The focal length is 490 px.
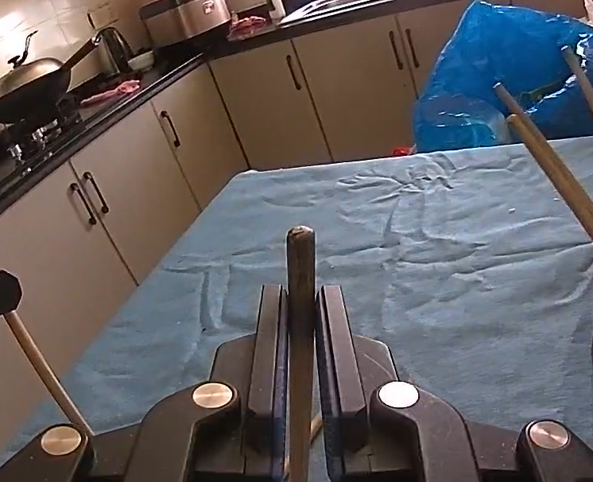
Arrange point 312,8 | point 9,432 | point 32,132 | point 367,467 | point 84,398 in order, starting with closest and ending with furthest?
point 367,467 → point 84,398 → point 9,432 → point 32,132 → point 312,8

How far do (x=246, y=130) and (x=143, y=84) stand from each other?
442 millimetres

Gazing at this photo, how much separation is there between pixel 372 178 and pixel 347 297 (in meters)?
0.22

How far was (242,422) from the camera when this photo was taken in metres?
0.08

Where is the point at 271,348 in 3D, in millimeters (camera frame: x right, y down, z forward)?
(-5, 22, 97)

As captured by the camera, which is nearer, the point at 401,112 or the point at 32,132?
the point at 32,132

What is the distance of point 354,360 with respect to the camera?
0.302ft

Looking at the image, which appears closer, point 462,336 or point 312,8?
point 462,336

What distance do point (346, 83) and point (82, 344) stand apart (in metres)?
1.16

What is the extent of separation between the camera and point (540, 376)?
12.26 inches

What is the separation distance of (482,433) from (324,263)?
1.439 ft

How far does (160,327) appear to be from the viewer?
50.1cm

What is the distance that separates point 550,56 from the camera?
28.49 inches

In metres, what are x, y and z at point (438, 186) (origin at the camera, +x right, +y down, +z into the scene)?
(0.167, -0.061, 0.556)

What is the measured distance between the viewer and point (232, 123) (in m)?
1.83

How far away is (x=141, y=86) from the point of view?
1544 mm

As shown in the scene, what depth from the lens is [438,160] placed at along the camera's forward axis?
1.973ft

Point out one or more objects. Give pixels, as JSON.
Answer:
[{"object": "darker chopstick", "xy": [300, 417]}]
